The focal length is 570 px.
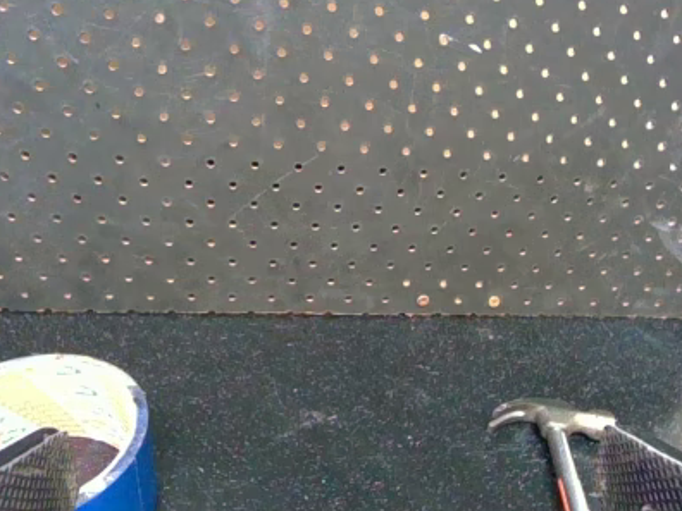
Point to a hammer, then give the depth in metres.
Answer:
(567, 455), 0.282 metres

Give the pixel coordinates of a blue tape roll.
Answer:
(26, 424)

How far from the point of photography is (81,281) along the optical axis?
34.9cm

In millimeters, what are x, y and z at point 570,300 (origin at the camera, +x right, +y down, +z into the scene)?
(161, 32, 396)

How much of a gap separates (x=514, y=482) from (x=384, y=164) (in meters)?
0.19

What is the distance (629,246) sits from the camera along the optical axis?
1.250 feet

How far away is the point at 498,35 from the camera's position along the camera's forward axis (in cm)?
31.3

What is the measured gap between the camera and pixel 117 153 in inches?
12.56

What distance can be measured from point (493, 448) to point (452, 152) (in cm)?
16.9

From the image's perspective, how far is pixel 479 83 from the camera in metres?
0.32

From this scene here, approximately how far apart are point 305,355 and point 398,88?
0.17 meters

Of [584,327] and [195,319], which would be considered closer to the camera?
[195,319]

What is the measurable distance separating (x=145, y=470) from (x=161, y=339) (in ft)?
0.41

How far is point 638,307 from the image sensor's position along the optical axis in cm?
40.6

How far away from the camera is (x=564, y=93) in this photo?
330 mm

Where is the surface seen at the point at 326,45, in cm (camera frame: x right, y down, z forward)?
(-0.8, -11.4, 30.6)

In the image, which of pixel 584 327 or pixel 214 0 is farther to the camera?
pixel 584 327

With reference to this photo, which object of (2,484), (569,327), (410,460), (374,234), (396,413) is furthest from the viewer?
(569,327)

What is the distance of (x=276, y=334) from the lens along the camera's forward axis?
35.7 centimetres
